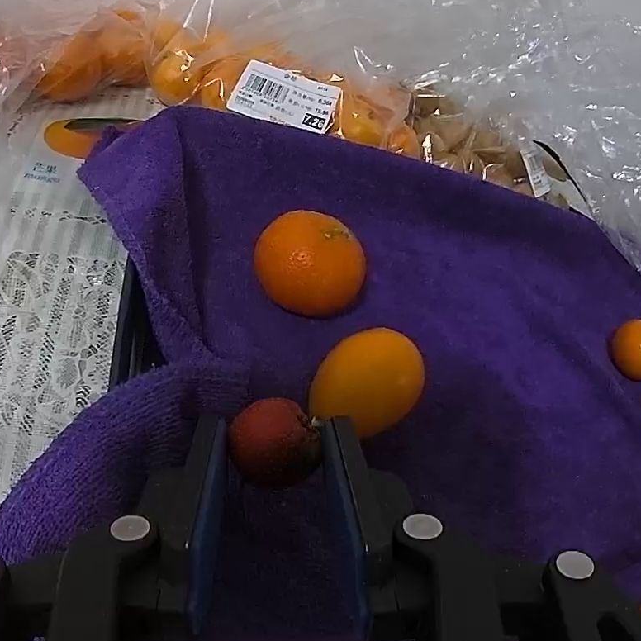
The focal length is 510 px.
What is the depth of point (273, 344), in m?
0.179
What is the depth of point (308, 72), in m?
0.279
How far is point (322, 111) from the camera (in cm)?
27.1
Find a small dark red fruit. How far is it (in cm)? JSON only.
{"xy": [274, 441], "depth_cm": 11.1}
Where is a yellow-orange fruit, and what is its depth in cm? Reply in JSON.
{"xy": [367, 382], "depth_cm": 14.8}
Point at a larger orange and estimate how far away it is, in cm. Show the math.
Pixel: (309, 263)
Opposite edges: (257, 237), (361, 289)
Apparent size = √((361 − 257)² + (289 − 237)²) = 116 px
True size ≈ 4.2 cm
Depth = focal length × true size ÷ apparent size = 510 × 4.2 ÷ 116 = 18.5 cm
